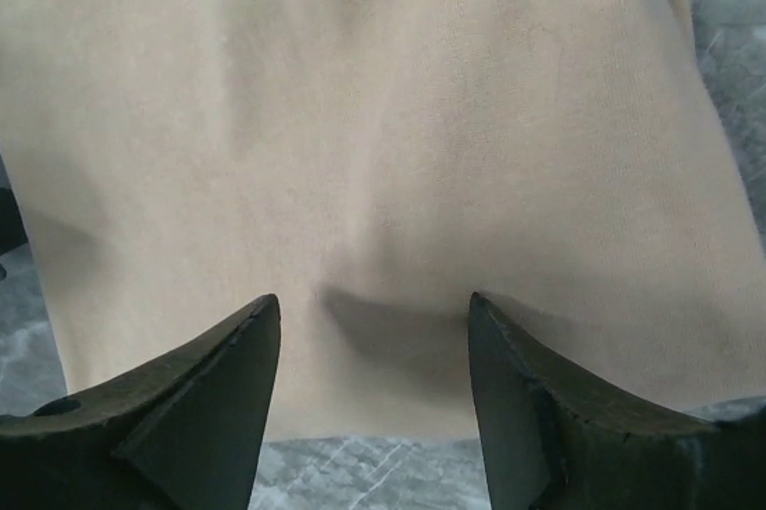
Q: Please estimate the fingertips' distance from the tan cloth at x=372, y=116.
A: About 0.052m
